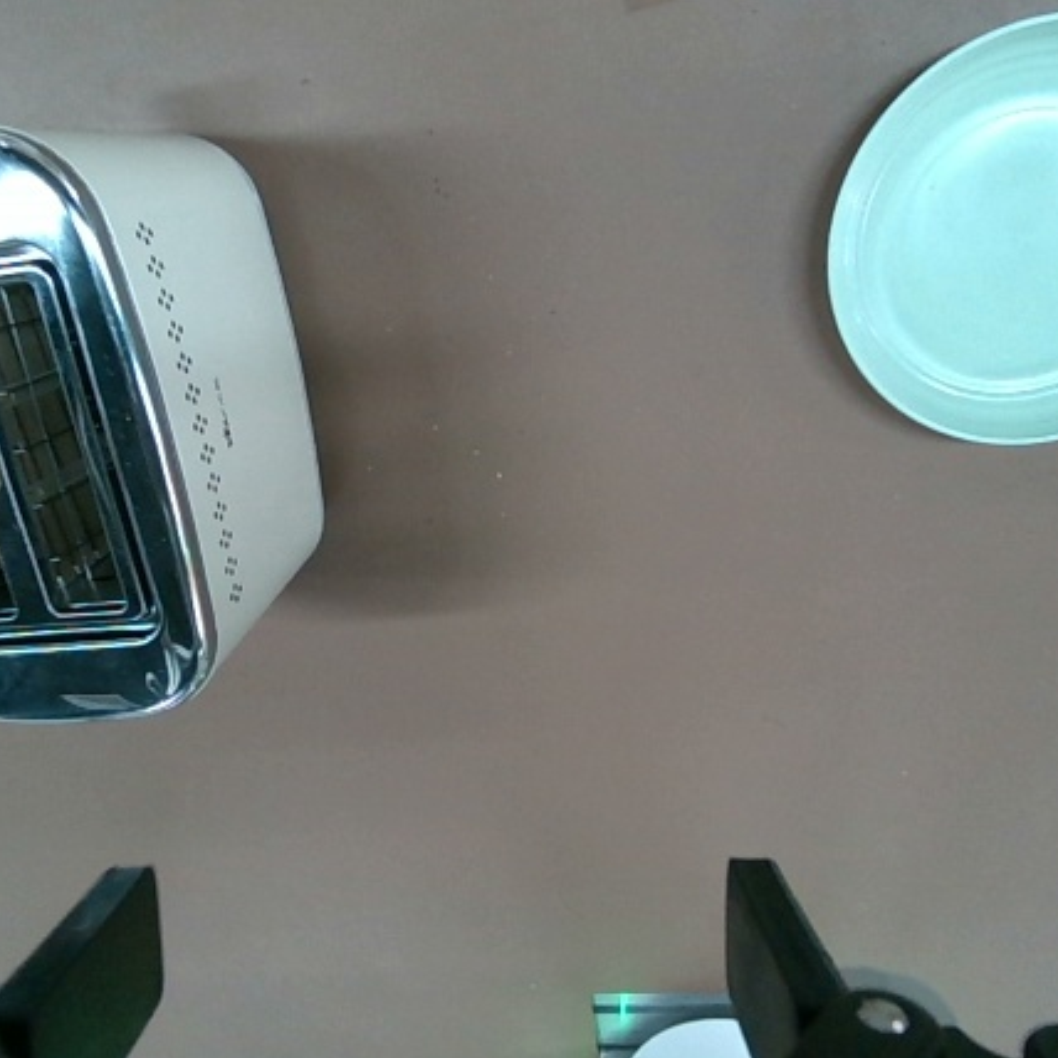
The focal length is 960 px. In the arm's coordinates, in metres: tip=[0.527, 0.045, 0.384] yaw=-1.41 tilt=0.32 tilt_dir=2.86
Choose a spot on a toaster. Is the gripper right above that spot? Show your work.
Toaster: at (87, 278)
Going straight down, the gripper lands at: (589, 371)
Gap right in the picture: about -0.176 m
Gap up in the picture: about 0.075 m
Picture right, in the arm's axes = (cos(yaw), sin(yaw)) = (cos(-1.41), sin(-1.41)) = (0.160, -0.987)
Picture up, in the arm's axes = (-sin(yaw), cos(yaw)) = (0.987, 0.160)
Move = gap right * picture right + gap up * picture up = -0.176 * (0.160, -0.987) + 0.075 * (0.987, 0.160) = (0.046, 0.186) m
New position = tip + move = (0.527, 0.045) + (0.046, 0.186) = (0.573, 0.231) m
Length of the move = sqrt(0.046^2 + 0.186^2) = 0.192 m
Lined up (within 0.02 m)? 0.192 >= 0.02, so no
